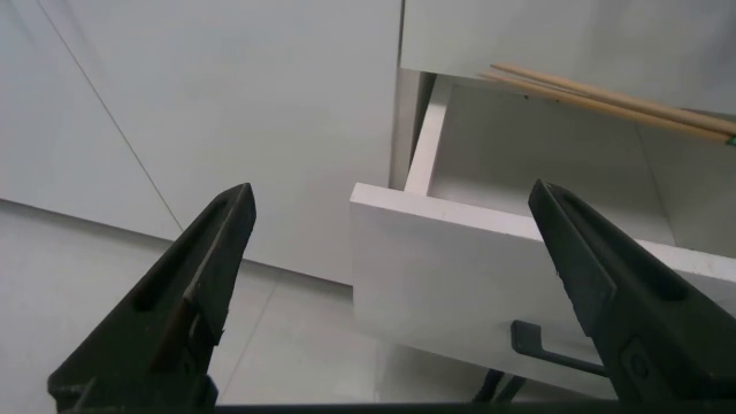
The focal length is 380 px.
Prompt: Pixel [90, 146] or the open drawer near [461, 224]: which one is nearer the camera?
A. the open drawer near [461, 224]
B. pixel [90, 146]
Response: A. the open drawer near [461, 224]

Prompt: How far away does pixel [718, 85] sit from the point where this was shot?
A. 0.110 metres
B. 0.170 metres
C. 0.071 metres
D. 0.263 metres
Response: D. 0.263 metres

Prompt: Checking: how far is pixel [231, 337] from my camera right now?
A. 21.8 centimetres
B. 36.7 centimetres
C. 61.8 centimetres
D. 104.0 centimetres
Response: C. 61.8 centimetres

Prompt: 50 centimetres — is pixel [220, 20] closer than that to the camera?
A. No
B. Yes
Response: B. Yes

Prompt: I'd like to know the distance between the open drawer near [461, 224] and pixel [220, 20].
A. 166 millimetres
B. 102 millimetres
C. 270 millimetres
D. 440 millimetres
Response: C. 270 millimetres

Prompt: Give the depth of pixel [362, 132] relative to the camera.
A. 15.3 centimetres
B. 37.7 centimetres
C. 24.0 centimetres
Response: B. 37.7 centimetres

